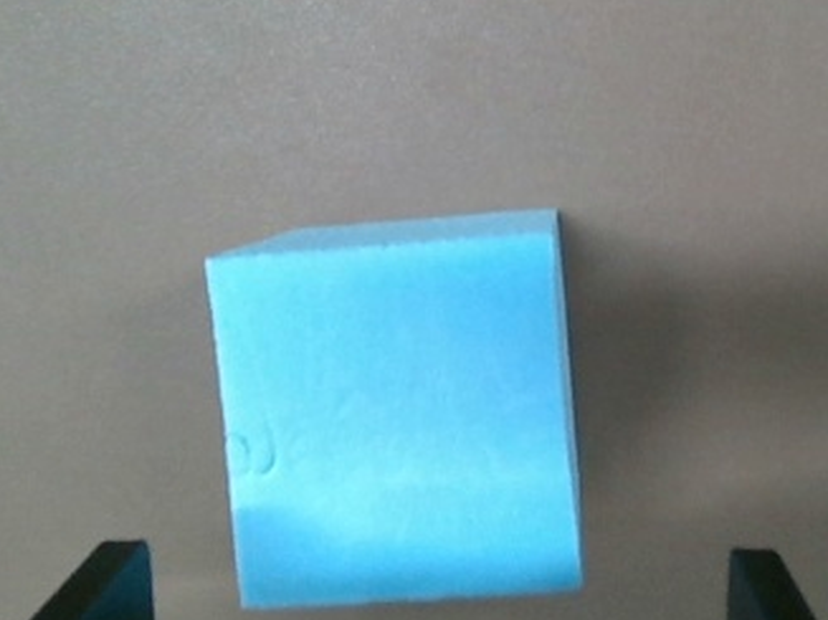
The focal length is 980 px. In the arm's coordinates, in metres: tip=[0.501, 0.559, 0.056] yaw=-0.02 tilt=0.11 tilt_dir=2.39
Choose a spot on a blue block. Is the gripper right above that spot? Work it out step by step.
Blue block: pixel (398, 408)
Going straight down, the gripper lands at: (448, 567)
Offset right in the image ≈ -0.008 m
Offset up in the image ≈ 0.028 m
Image right, in the arm's axes = (cos(yaw), sin(yaw)) = (cos(-0.02), sin(-0.02)) = (1.000, -0.020)
Image up, in the arm's axes = (-sin(yaw), cos(yaw)) = (0.020, 1.000)
Move = offset right · image right + offset up · image up = -0.008 · (1.000, -0.020) + 0.028 · (0.020, 1.000) = (-0.007, 0.028) m
Target = tip + move = (0.501, 0.559) + (-0.007, 0.028) = (0.494, 0.587) m
Distance to move = √((-0.007)² + 0.028²) = 0.029 m
Lined up (within 0.02 m)? 0.029 ≥ 0.02, so no
